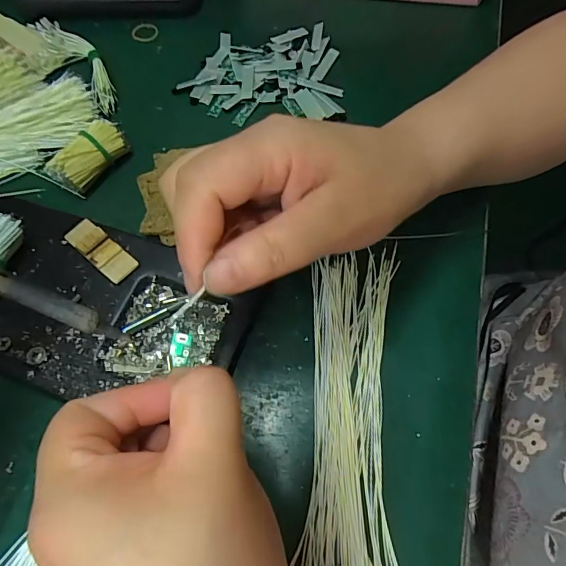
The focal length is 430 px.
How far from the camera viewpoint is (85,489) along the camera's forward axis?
12.4cm

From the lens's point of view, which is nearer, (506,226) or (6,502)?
(6,502)

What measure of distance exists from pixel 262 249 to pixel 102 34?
32.9 cm

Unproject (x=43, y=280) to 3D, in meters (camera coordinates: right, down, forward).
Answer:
(-0.142, -0.001, 0.251)

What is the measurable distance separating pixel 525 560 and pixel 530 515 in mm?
17

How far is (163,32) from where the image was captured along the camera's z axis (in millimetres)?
367

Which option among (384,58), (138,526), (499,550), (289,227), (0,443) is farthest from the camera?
(384,58)

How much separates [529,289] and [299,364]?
0.263m

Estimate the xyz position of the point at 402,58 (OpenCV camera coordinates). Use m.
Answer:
(0.120, -0.226, 0.428)

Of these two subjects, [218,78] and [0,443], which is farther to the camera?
[218,78]

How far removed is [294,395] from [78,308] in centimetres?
12.0

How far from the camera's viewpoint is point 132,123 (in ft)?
1.073

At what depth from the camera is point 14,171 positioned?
0.297m

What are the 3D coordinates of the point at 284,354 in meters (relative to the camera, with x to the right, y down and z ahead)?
(0.001, 0.040, 0.237)

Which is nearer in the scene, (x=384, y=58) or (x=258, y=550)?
(x=258, y=550)

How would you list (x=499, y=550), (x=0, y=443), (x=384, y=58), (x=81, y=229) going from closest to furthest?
(x=499, y=550) < (x=0, y=443) < (x=81, y=229) < (x=384, y=58)

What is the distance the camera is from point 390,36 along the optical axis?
0.410 metres

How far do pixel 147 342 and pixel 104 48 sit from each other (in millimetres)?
269

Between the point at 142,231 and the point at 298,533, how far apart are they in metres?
0.189

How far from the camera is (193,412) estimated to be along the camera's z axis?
0.450 ft

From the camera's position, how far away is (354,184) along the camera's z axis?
16.0cm

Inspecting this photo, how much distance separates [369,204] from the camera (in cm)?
16.2

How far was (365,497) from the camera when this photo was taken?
0.202 meters
